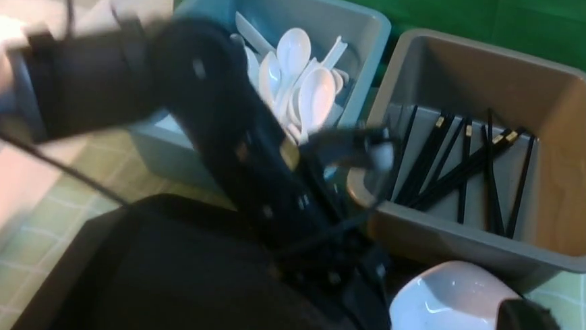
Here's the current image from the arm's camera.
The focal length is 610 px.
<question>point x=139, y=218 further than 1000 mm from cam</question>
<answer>No.</answer>
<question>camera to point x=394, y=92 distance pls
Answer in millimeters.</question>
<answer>Point x=394, y=92 sits about 651 mm away.</answer>
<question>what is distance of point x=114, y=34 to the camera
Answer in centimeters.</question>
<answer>I'd estimate 33.1 cm.</answer>
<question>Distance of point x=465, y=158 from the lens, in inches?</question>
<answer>The camera is 26.8 in from point x=465, y=158.</answer>
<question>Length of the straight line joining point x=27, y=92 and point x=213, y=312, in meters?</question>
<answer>Roughly 0.269 m in a straight line.</answer>
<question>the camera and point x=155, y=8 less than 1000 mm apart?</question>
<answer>Yes.</answer>
